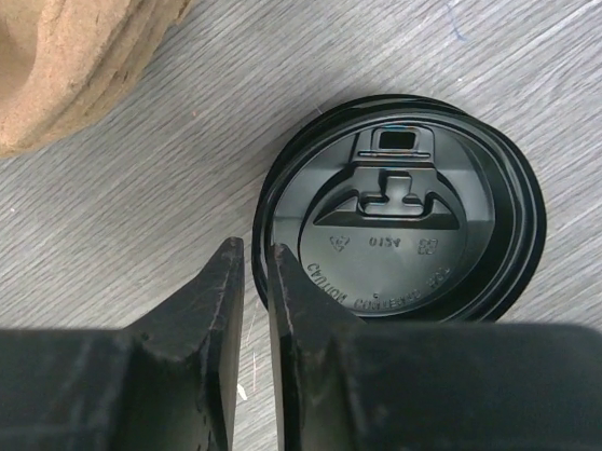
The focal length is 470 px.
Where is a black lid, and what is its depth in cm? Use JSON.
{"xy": [401, 205], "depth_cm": 15.9}
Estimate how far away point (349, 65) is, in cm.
16.7
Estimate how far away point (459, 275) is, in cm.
16.6
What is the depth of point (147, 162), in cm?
17.7
